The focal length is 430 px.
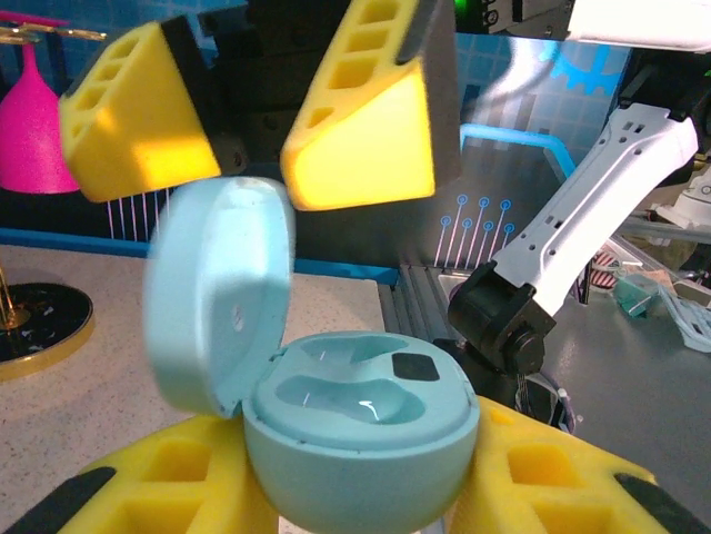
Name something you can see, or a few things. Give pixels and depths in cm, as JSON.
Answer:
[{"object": "blue case", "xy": [358, 432], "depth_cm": 5.8}]

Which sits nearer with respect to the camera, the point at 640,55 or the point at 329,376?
the point at 329,376

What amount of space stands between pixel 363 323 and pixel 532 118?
0.394 metres

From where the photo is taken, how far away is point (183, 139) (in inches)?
6.30

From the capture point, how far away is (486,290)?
0.399 metres

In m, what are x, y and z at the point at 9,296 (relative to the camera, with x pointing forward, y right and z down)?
(0.453, -0.367, 0.032)

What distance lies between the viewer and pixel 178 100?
156 millimetres

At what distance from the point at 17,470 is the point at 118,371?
119 mm

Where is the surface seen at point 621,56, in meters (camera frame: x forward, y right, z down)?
(0.602, 0.375, -0.296)

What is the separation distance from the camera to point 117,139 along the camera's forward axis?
0.438 ft

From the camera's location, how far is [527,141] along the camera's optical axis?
65.5 cm

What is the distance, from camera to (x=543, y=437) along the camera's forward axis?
7.1cm

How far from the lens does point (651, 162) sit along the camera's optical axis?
35.8cm

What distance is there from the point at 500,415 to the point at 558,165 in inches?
27.03

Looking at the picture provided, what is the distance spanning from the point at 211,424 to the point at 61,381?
439 millimetres

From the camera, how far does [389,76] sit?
9.4cm

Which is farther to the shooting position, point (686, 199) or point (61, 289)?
point (686, 199)

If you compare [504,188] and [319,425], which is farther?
[504,188]
